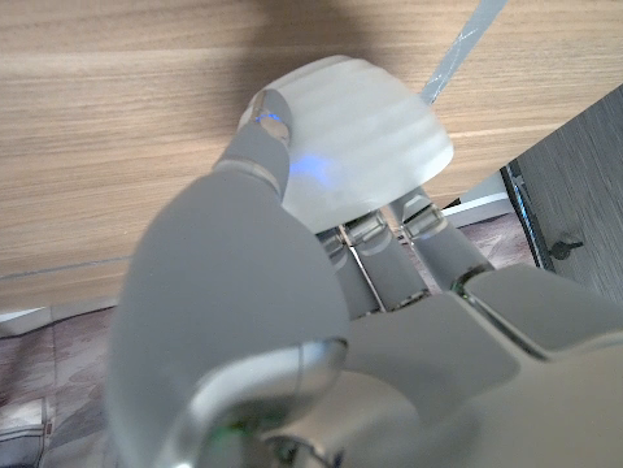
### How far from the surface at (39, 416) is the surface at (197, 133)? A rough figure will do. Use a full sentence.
From the surface at (197, 133) to the surface at (39, 416) it is 29 inches.

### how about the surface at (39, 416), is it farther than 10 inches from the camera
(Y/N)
Y

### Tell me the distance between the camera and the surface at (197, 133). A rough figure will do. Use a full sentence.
The z-distance from the camera to the surface at (197, 133) is 9 inches.

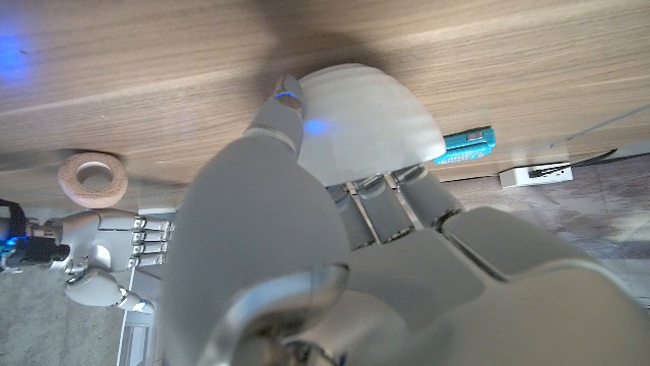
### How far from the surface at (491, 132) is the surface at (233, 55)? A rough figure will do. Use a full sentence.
From the surface at (233, 55) to the surface at (491, 132) it is 13 inches.

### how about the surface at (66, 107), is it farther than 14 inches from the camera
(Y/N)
N

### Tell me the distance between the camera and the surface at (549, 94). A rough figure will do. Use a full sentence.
The z-distance from the camera to the surface at (549, 94) is 9 inches.

